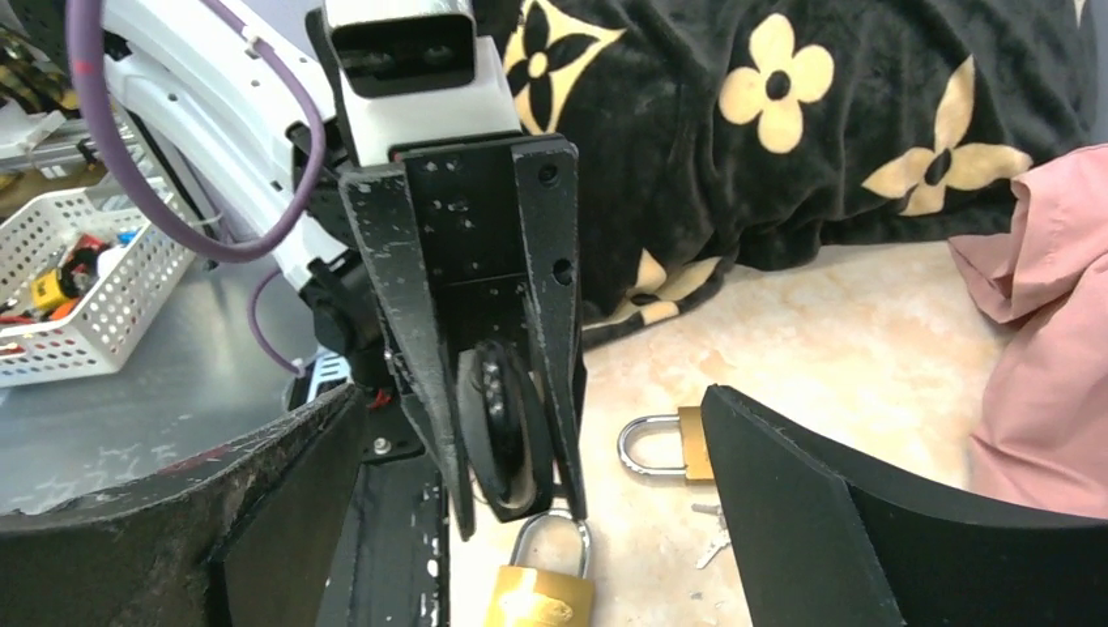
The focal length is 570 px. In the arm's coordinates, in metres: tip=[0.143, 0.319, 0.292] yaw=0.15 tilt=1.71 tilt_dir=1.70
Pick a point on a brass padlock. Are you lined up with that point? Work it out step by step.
Brass padlock: pixel (540, 597)
Spot straight below the gripper: (548, 448)
Error right in the image ≈ -0.032 m
Error up in the image ≈ 0.055 m (measured in the arm's xy plane; from this camera angle, the point appears below the landing spot)
Image right, in the arm's axes = (cos(yaw), sin(yaw)) = (cos(0.15), sin(0.15)) = (0.989, 0.149)
Image up, in the arm's axes = (-sin(yaw), cos(yaw)) = (-0.149, 0.989)
Move = error right · image right + error up · image up = -0.032 · (0.989, 0.149) + 0.055 · (-0.149, 0.989) = (-0.040, 0.050) m
Goal = tip + move = (0.143, 0.319) + (-0.040, 0.050) = (0.103, 0.369) m
Distance to move = √((-0.040)² + 0.050²) = 0.064 m
Lined up (within 0.02 m)? 0.064 ≥ 0.02, so no
